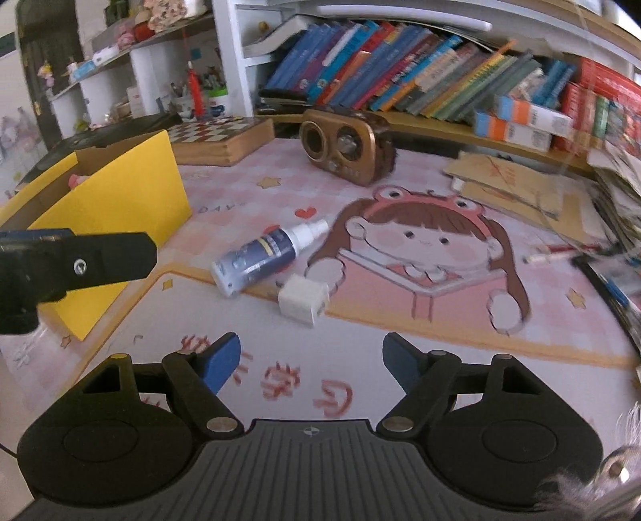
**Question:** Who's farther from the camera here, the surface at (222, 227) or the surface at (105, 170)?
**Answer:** the surface at (222, 227)

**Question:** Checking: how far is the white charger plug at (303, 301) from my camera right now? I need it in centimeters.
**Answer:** ~21.2 centimeters

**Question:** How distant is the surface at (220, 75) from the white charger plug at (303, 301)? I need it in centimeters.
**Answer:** ~80.4 centimeters

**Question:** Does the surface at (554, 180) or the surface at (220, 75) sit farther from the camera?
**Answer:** the surface at (220, 75)

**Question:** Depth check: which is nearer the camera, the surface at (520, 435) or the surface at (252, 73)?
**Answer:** the surface at (520, 435)

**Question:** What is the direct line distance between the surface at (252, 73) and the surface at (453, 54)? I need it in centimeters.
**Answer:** ~40.6 centimeters

